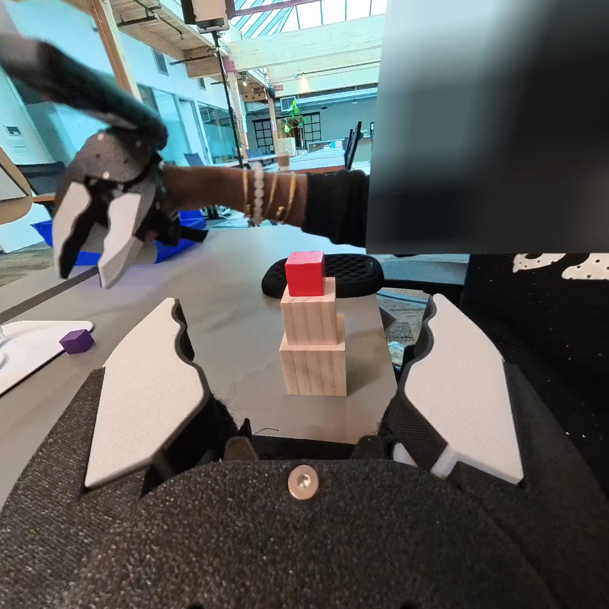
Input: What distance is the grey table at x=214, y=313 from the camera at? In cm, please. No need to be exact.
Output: roughly 35 centimeters
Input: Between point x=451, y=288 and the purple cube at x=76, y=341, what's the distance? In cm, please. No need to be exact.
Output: roughly 55 centimeters
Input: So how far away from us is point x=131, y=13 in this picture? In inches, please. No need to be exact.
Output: roughly 170 inches
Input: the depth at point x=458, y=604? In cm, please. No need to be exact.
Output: roughly 4 centimeters
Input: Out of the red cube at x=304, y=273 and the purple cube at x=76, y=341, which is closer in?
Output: the red cube
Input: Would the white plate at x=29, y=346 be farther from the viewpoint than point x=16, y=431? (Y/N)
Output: Y
